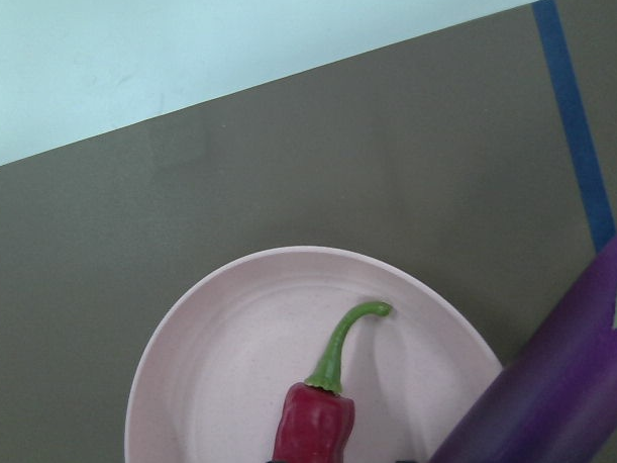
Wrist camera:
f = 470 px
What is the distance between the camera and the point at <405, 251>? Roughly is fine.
Roughly 24 cm from the viewpoint.
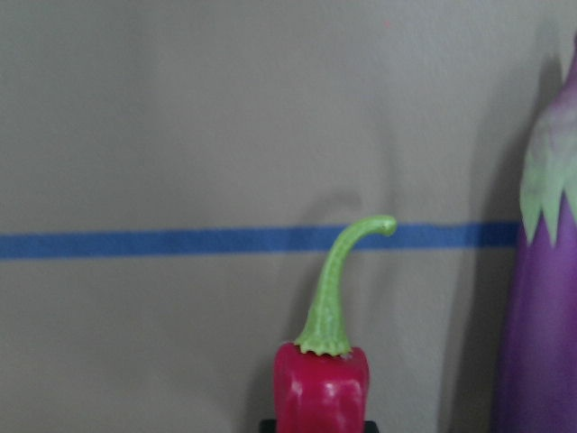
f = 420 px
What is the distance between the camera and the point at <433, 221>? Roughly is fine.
Roughly 17 cm from the viewpoint.
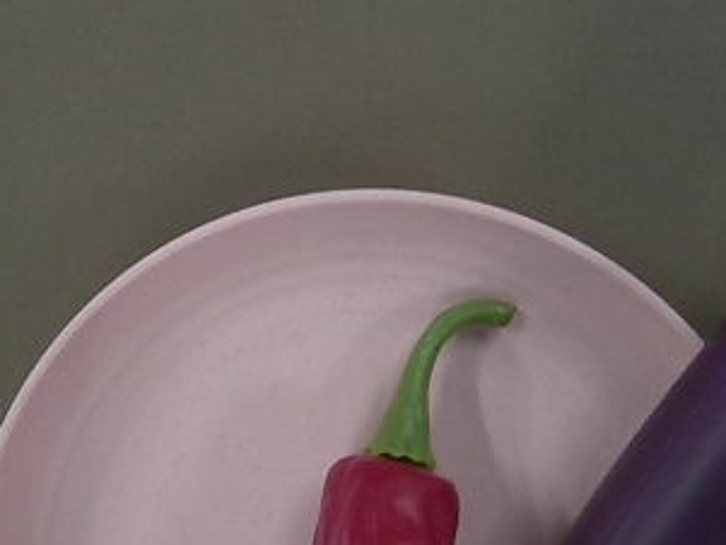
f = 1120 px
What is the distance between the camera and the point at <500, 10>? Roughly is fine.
Roughly 29 cm from the viewpoint.
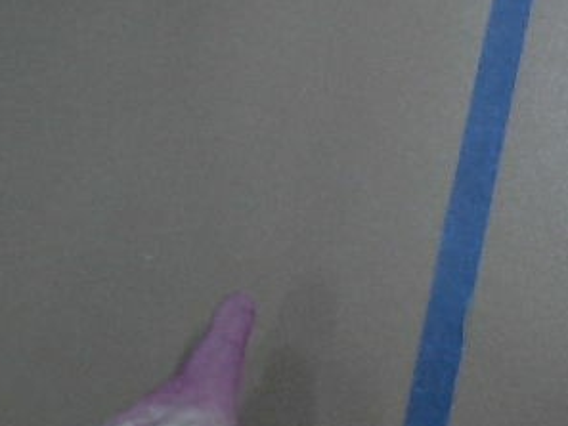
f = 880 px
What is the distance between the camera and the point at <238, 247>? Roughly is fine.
Roughly 21 cm from the viewpoint.
